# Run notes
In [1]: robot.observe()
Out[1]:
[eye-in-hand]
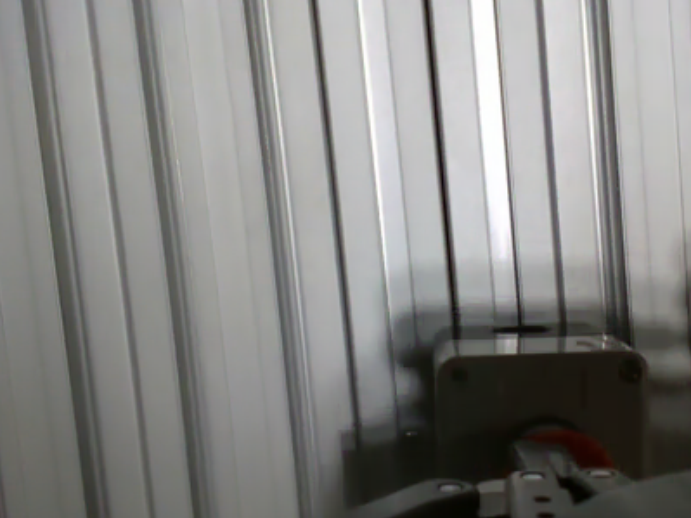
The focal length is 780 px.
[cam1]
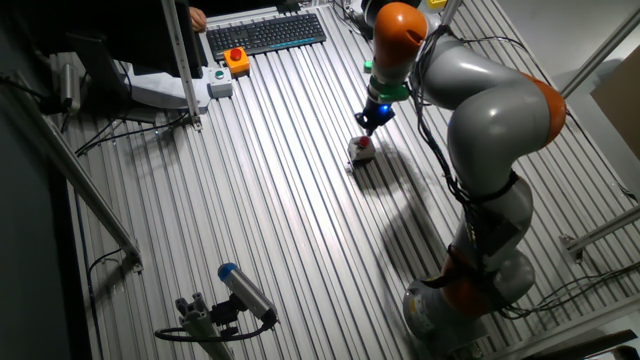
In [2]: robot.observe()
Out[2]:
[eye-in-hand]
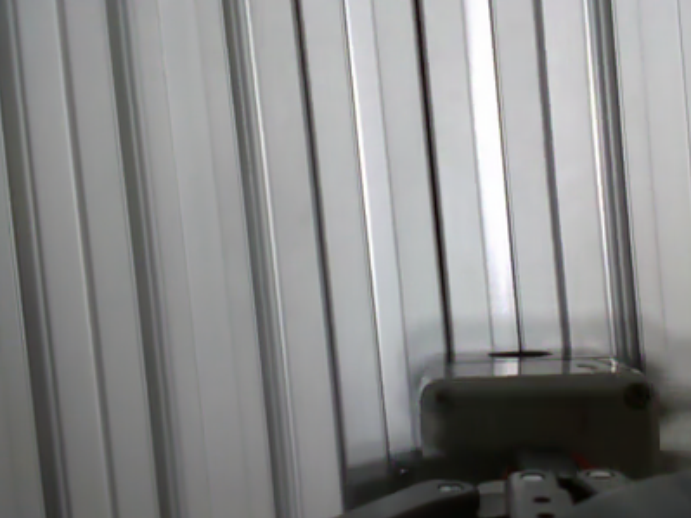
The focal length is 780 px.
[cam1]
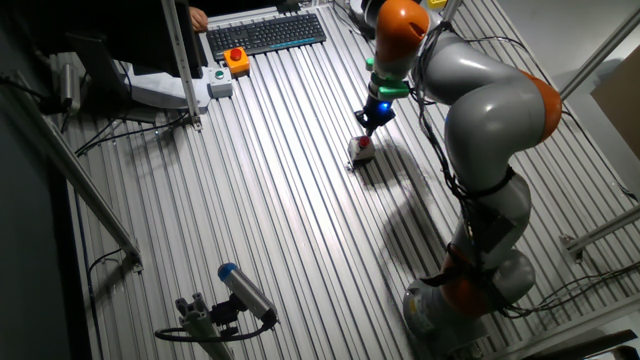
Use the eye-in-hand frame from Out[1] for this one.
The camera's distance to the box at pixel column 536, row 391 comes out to 259 millimetres.
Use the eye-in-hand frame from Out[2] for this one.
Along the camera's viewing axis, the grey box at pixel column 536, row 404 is 227 millimetres out.
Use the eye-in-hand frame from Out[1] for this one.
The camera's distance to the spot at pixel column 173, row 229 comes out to 332 millimetres.
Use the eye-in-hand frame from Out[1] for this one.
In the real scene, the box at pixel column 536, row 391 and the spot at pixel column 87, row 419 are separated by 192 millimetres, point to point.
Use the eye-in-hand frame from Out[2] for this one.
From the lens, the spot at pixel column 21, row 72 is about 310 millimetres away.
